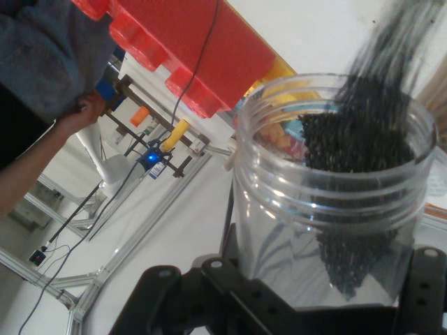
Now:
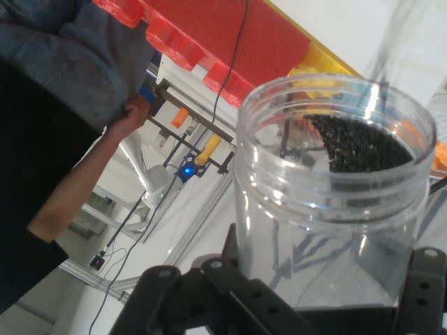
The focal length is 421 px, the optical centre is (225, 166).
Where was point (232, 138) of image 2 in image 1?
[191, 142]
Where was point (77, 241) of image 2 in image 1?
[18, 232]
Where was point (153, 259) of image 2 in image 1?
[97, 259]
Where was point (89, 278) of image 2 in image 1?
[27, 273]
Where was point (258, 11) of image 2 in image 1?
[227, 20]
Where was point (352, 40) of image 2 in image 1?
[315, 62]
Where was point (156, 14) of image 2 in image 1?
[121, 9]
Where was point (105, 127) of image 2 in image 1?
[54, 120]
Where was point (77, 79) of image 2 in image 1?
[30, 66]
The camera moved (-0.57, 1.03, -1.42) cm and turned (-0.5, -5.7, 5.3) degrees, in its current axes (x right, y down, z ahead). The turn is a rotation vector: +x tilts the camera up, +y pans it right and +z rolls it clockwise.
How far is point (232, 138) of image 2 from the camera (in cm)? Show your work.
Match in image 1: (191, 142)
Lens distortion: small
Corrected for the turn = (191, 142) rotated by (0.5, 5.7, -5.3) degrees = (231, 140)
Shift in y = 140 − 138 = 2 px, too small to triangulate
Depth ≈ 212.6 cm
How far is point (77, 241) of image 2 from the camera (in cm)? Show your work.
Match in image 1: (18, 232)
Lens distortion: small
Corrected for the turn = (18, 232) rotated by (0.5, 5.7, -5.3) degrees = (74, 242)
Shift in x = 74 − 77 = -3 px, too small to triangulate
Depth ≈ 532.0 cm
